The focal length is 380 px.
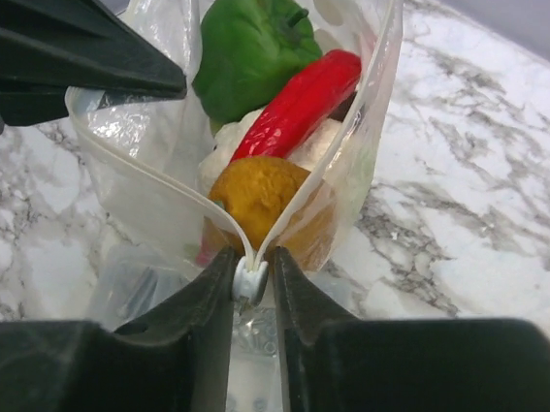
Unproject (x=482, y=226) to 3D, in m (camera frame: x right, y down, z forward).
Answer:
(0.199, 0.020, 0.364)

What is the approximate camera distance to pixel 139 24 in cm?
18.8

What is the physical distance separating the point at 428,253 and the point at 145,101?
0.285 m

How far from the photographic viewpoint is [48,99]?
0.529ft

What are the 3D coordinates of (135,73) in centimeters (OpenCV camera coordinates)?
(-5.9, -5.6, 15.9)

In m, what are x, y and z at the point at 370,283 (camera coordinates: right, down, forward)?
(0.085, 0.069, 0.341)

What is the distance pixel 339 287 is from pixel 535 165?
250 millimetres

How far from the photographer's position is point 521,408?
0.096ft

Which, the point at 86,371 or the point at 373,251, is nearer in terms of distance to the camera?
the point at 86,371

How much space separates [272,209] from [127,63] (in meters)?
0.088

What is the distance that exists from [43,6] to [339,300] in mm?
287

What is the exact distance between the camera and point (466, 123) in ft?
1.379

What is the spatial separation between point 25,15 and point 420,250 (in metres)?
0.333

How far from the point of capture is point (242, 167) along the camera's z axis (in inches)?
6.43

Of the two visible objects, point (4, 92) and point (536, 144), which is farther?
point (536, 144)

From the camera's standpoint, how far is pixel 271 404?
0.295 m

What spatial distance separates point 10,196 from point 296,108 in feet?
1.140

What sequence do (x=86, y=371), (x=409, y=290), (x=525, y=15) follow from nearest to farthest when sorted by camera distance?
(x=86, y=371)
(x=409, y=290)
(x=525, y=15)

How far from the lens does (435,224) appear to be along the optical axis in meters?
0.366

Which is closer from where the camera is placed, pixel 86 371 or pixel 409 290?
pixel 86 371

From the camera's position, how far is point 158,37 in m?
0.195

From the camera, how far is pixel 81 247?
36.1 centimetres

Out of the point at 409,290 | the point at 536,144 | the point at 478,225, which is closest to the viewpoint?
the point at 409,290
